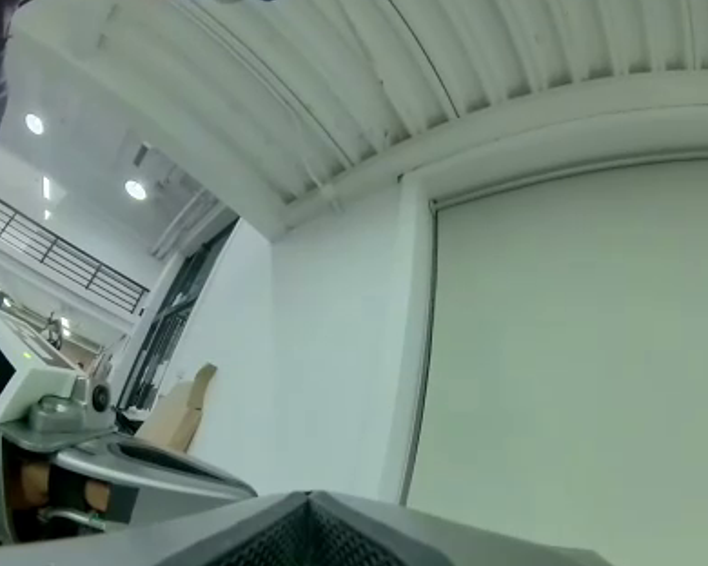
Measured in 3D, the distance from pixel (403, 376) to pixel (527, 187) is 1.16 m.
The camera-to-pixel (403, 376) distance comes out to 0.93 m.
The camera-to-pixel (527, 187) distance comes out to 1.35 m.
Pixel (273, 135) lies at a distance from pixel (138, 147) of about 3.70 m.
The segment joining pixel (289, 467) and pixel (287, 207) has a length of 1.82 m.
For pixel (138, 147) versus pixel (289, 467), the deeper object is pixel (138, 147).
